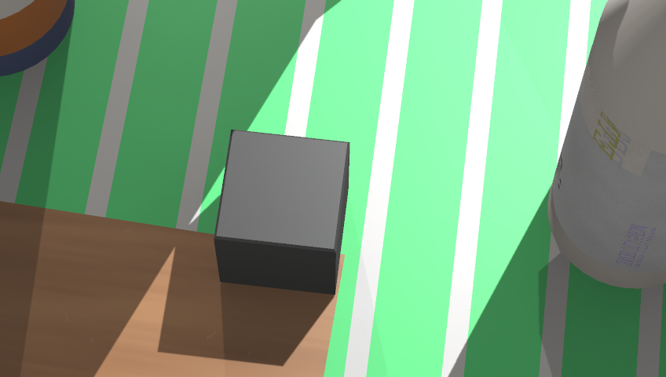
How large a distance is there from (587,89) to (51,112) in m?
0.213

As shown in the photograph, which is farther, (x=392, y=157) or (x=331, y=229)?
(x=392, y=157)

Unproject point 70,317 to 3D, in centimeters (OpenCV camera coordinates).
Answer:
(-9.3, 4.6, 60.9)

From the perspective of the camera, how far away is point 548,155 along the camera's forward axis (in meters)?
0.637

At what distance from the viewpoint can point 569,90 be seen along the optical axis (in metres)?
0.648

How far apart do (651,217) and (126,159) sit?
0.195 metres

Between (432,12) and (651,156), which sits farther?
(432,12)

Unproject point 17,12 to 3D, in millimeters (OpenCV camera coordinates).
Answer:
(-112, -62, 615)

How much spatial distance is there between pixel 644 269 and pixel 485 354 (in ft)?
0.205

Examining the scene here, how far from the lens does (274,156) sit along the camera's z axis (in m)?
0.590

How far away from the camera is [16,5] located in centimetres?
61.1

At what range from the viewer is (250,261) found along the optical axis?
0.592 metres

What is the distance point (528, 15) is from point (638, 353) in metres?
0.140

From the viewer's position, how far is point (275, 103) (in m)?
0.645

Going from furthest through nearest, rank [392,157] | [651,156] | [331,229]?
1. [392,157]
2. [331,229]
3. [651,156]

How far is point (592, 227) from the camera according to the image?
58.4 centimetres

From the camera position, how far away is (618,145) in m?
0.528
